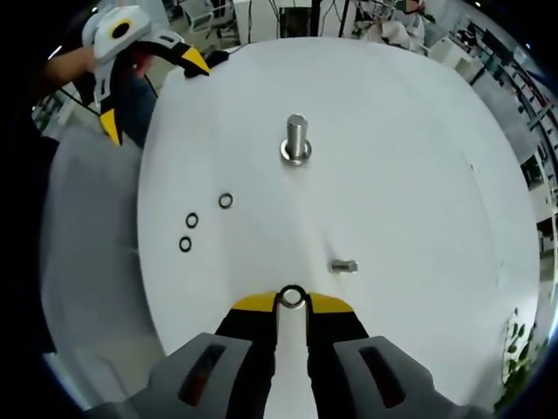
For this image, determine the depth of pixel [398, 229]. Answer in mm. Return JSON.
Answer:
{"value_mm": 189}
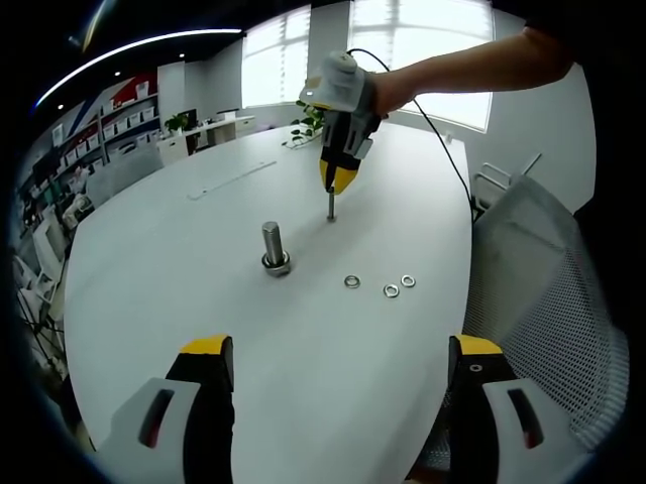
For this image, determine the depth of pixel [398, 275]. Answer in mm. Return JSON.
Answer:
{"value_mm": 264}
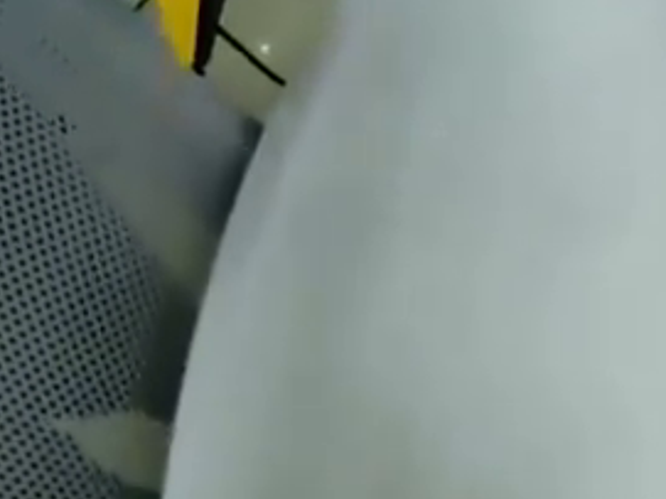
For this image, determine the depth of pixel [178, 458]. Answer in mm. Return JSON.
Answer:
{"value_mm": 141}
